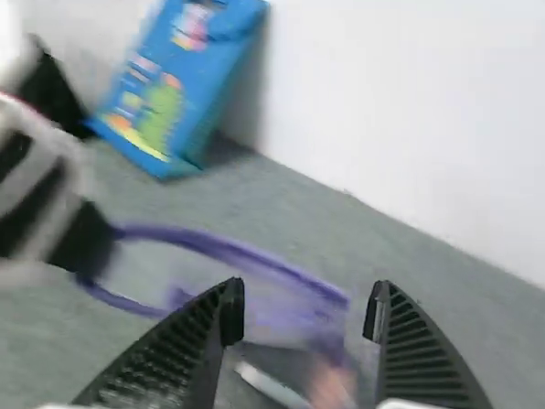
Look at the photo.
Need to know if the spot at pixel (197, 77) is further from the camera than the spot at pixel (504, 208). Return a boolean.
true
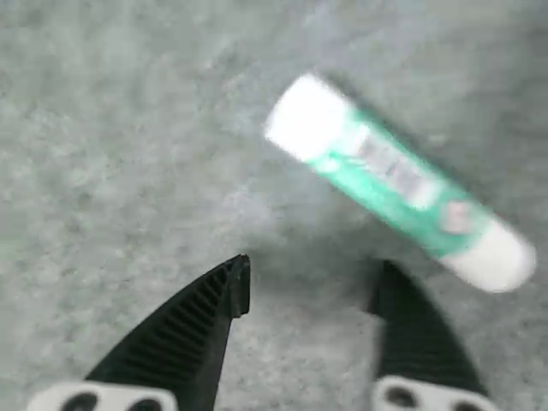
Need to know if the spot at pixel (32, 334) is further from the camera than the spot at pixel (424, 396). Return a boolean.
true
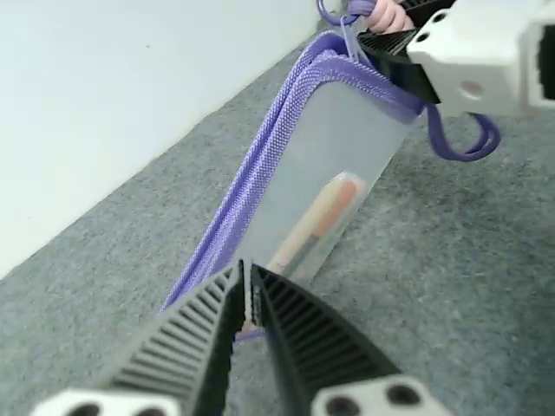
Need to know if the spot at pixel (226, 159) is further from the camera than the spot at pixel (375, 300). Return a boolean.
true
